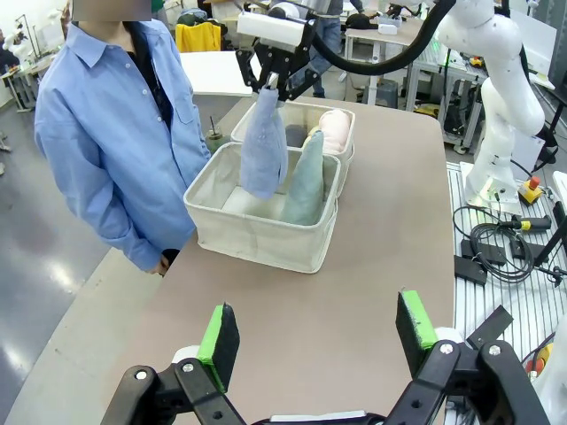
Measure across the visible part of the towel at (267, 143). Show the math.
Actual size ≈ 6.8 cm
Opposite edges: (243, 143), (285, 143)
Apparent size = 285 - 243 = 42 px
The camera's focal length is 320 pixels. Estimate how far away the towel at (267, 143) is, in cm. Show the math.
Distance = focal length * actual size / apparent size = 320 * 6.8 / 42 = 51.8 cm
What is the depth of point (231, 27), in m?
4.410
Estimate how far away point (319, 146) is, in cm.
60.8
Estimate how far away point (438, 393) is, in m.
0.072
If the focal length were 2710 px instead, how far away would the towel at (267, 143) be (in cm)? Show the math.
Distance = focal length * actual size / apparent size = 2710 * 6.8 / 42 = 438.8 cm
